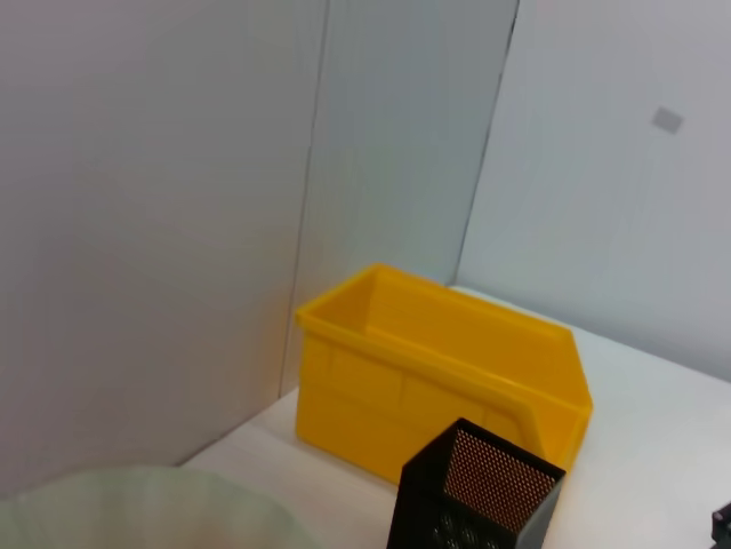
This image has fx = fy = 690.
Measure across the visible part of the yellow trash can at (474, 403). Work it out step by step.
True size: about 23.0 cm
Endpoints: (303, 344), (581, 440)
Size in pixels = sqrt((581 - 303)^2 + (440 - 344)^2) = 294 px
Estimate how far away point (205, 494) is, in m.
0.434
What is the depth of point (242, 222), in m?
0.491
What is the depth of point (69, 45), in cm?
33.0
